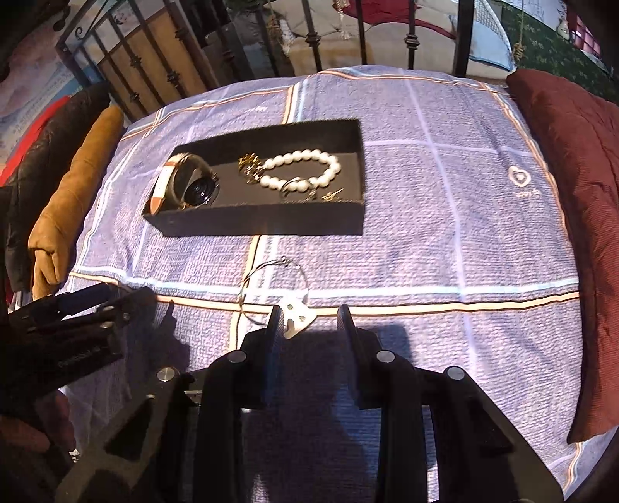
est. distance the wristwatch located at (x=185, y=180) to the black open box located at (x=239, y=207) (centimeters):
13.2
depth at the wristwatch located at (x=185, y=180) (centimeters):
24.2
